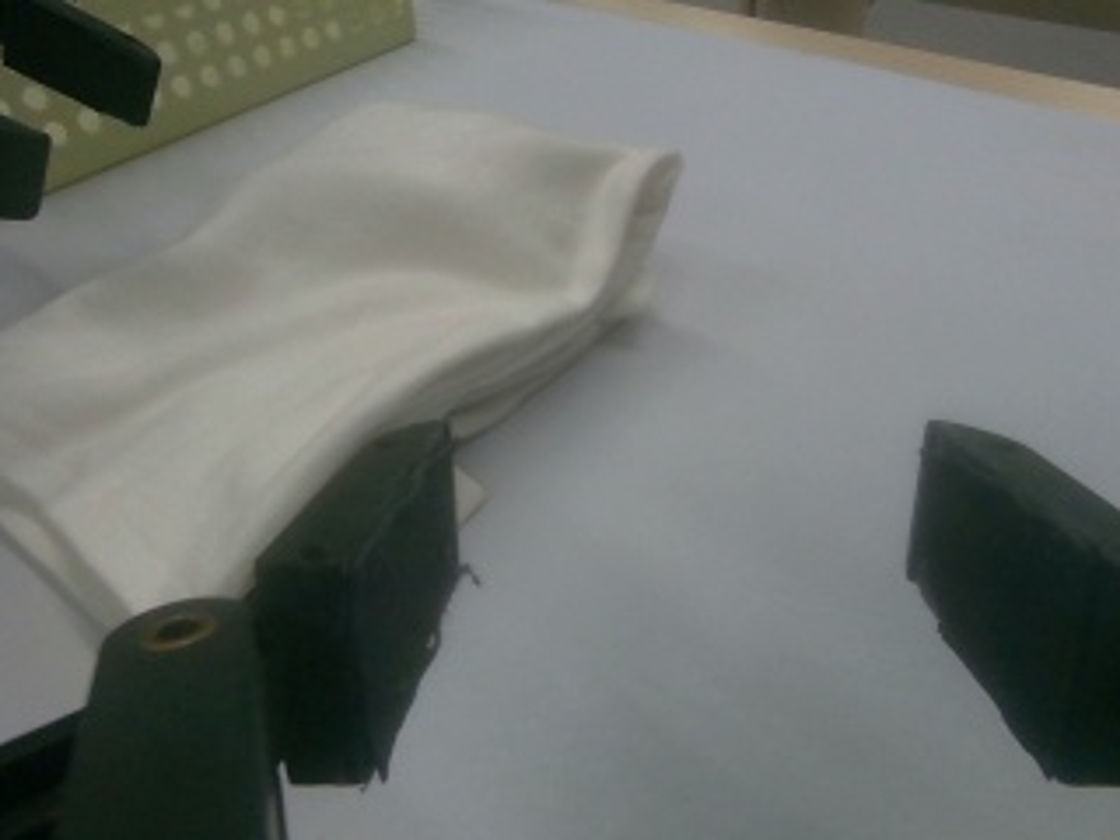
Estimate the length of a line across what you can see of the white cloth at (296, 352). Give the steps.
Real size ≈ 20.1 cm
Opposite edges: (1, 527), (640, 150)
Size in pixels = √((640 - 1)² + (527 - 150)²) = 742 px
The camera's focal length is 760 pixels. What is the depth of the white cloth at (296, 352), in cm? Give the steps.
Distance from the camera = focal length · real size / size in pixels = 760 · 20.1 / 742 = 20.6 cm
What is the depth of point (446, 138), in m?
0.224
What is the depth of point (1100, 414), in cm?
21.3
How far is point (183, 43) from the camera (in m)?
0.355
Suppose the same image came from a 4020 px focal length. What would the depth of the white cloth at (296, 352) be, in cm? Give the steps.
Distance from the camera = focal length · real size / size in pixels = 4020 · 20.1 / 742 = 108.9 cm
